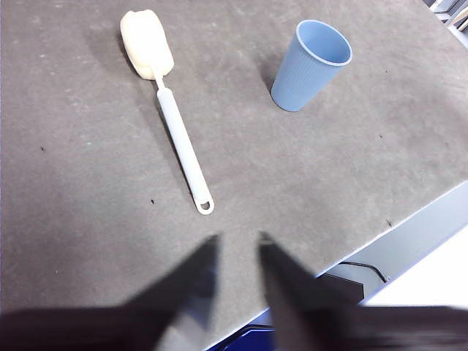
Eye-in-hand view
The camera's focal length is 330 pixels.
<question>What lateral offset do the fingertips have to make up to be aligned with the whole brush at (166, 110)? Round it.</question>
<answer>9 cm to the left</answer>
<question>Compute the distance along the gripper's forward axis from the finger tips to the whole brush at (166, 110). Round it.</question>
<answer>29 cm</answer>
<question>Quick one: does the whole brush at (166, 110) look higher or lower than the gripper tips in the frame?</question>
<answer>higher</answer>
